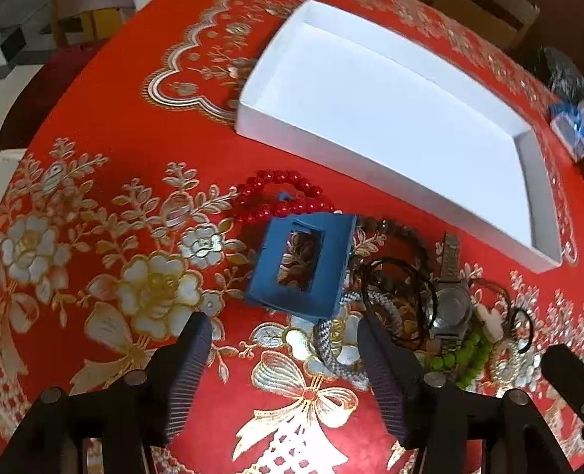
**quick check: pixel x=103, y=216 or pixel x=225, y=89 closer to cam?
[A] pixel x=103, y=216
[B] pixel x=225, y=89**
A

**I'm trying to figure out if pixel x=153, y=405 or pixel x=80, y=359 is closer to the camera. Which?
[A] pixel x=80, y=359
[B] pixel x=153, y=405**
B

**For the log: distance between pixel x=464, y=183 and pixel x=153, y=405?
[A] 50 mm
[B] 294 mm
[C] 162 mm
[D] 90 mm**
B

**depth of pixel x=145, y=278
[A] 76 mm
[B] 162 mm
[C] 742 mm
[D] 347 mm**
B

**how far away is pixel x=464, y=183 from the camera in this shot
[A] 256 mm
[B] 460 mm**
A

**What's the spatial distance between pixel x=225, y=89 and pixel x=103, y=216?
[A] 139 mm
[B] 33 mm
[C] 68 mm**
A

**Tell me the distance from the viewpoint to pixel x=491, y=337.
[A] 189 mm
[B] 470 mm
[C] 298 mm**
A

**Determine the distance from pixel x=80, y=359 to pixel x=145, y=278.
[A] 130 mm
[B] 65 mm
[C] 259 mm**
B

